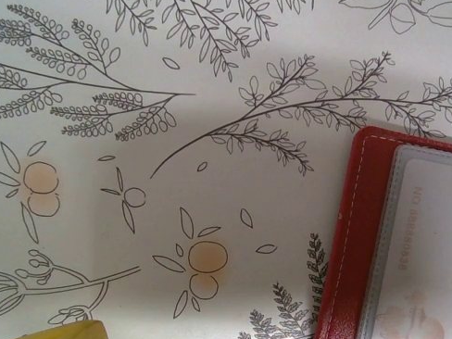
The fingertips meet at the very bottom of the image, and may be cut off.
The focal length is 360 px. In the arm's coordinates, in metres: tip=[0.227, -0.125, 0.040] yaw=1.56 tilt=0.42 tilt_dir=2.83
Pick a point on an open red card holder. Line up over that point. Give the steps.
Open red card holder: pixel (337, 285)
Going straight down, the gripper lands at: (275, 298)
Offset right in the image: about 0.021 m
Offset up in the image: about 0.005 m
Image right, in the arm's axes = (cos(yaw), sin(yaw)) = (cos(1.56), sin(1.56)) = (0.011, 1.000)
Image up, in the arm's axes = (-sin(yaw), cos(yaw)) = (-1.000, 0.011)
Move = offset right * image right + offset up * image up = 0.021 * (0.011, 1.000) + 0.005 * (-1.000, 0.011) = (-0.005, 0.021) m
Target = tip + move = (0.227, -0.125) + (-0.005, 0.021) = (0.222, -0.104) m
Distance to move = sqrt((-0.005)^2 + 0.021^2) = 0.022 m
Lined up to begin with (within 0.02 m)? 0.022 >= 0.02, so no
